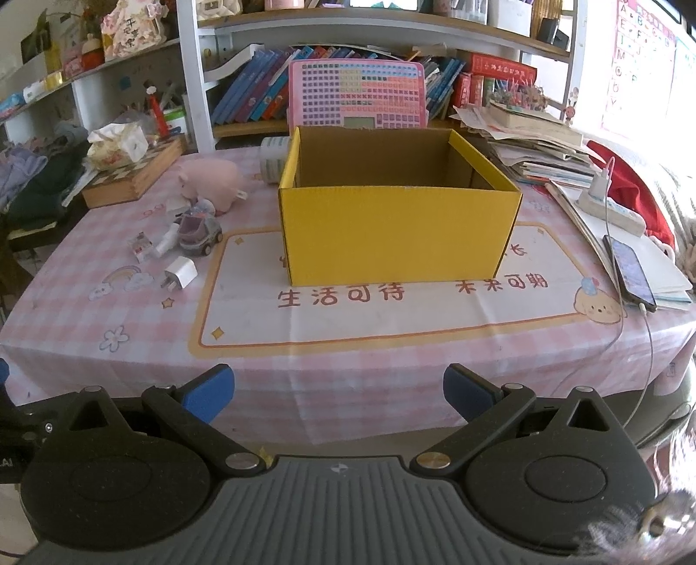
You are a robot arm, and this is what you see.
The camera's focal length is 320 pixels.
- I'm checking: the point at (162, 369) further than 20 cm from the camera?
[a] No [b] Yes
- b
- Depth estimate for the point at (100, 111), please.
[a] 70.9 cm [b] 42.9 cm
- a
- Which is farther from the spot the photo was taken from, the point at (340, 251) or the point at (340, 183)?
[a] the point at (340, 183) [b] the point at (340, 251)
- a
